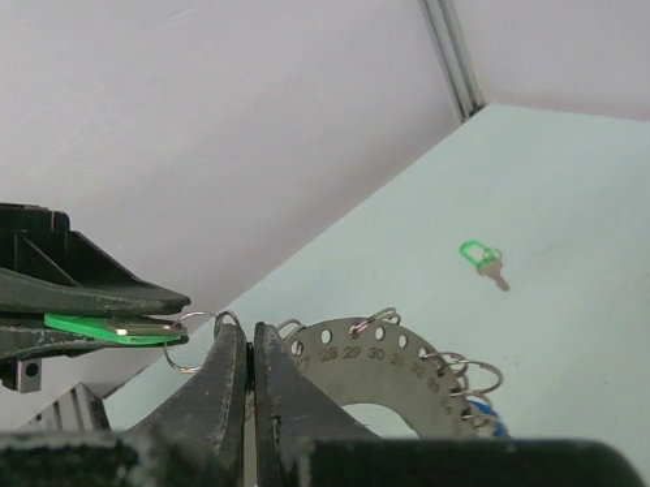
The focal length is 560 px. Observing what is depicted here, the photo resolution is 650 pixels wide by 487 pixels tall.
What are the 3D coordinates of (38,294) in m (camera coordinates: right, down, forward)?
(-0.091, 0.016, 0.168)

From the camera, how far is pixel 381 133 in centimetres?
87.4

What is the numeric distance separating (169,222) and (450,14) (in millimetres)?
492

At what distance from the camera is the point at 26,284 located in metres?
0.168

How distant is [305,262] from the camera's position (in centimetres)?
75.1

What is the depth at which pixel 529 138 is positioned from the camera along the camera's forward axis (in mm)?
756

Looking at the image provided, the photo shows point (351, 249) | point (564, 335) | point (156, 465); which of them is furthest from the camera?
point (351, 249)

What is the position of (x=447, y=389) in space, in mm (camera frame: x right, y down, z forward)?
(41, 50, 195)

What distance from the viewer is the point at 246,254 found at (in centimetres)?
82.3

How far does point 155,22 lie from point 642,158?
1.854 feet

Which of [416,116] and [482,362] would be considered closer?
[482,362]

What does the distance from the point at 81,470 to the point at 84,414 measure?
29.74 inches

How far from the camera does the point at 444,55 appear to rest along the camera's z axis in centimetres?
87.2

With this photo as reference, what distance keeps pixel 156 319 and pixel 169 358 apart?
55.4cm

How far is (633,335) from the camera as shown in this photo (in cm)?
47.5

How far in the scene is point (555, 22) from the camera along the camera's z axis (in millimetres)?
711

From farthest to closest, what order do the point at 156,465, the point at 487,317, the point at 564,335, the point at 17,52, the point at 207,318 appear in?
the point at 207,318, the point at 17,52, the point at 487,317, the point at 564,335, the point at 156,465

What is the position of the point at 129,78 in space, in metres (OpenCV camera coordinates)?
(-0.239, -0.201, 0.669)

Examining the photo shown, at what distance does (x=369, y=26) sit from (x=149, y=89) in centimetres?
32.4

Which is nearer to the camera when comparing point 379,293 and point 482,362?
point 482,362

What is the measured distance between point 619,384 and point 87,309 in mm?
413

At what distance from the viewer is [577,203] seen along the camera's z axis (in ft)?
2.045

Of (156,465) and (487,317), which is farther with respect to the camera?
(487,317)
